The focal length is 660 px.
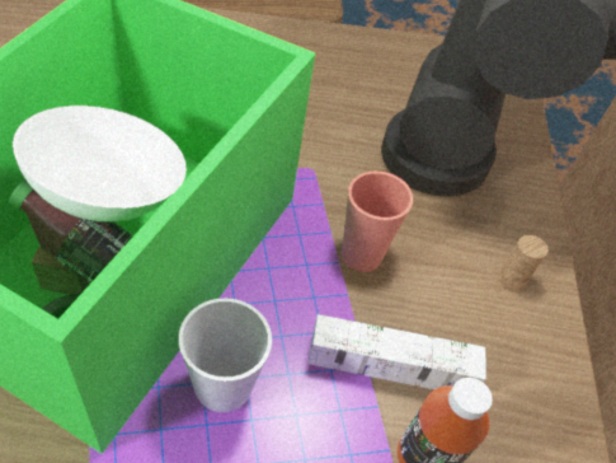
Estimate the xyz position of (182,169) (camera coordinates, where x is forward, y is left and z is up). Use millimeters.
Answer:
(627, 122, 60)

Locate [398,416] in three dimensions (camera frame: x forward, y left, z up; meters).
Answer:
(0.668, -0.089, -0.185)

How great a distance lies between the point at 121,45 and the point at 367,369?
0.464 metres

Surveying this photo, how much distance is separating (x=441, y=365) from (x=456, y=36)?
0.350 metres

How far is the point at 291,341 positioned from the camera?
0.702 m

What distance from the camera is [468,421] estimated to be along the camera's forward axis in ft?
1.779

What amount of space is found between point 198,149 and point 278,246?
6.54 inches

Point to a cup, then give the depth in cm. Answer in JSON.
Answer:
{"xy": [368, 229], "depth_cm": 70.1}

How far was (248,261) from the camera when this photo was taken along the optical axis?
29.93 inches

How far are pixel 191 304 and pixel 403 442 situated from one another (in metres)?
0.240

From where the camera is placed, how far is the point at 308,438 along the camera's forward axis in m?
0.639

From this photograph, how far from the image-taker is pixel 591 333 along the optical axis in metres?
1.111

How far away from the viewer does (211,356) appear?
663 millimetres

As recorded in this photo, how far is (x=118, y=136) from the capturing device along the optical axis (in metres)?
0.668

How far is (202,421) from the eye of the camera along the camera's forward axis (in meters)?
0.634

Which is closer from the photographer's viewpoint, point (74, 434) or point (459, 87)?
point (74, 434)

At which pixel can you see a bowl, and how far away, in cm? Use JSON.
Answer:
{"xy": [98, 162], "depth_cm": 65.9}

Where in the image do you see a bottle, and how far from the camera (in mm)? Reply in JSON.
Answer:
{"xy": [445, 431], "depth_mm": 551}

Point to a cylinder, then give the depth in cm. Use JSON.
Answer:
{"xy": [522, 262], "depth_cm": 74.2}
